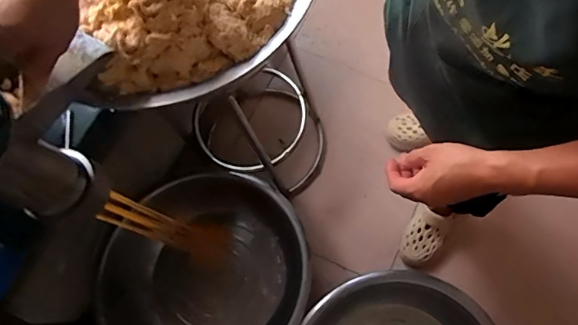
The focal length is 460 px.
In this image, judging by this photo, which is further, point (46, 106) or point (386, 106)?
point (386, 106)

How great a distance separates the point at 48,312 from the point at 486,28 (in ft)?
3.687

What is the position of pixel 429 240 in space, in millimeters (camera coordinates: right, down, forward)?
(392, 216, 1227)

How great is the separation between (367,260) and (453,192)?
2.729 ft

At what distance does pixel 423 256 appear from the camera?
48.44 inches

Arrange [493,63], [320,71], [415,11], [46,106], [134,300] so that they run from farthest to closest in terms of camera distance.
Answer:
[320,71] > [134,300] > [415,11] > [46,106] > [493,63]

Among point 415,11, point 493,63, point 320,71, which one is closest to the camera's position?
point 493,63

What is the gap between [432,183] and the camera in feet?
1.623

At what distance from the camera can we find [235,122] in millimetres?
1374

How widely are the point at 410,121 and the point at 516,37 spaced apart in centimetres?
100.5

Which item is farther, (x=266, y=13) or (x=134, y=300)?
(x=134, y=300)

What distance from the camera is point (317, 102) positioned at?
1.407 metres

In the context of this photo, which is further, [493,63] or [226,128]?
[226,128]

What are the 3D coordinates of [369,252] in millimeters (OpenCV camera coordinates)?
(234, 254, 1286)

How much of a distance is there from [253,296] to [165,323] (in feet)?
0.764

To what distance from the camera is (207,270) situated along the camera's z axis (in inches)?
53.92

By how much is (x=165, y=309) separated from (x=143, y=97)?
845 mm

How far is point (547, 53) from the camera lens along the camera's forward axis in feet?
1.057

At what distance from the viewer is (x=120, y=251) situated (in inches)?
50.01

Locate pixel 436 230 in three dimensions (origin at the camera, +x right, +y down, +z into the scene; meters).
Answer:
(0.414, 0.186, 1.225)

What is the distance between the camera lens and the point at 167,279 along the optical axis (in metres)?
1.338

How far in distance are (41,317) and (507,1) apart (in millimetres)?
1146

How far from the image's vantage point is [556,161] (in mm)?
417
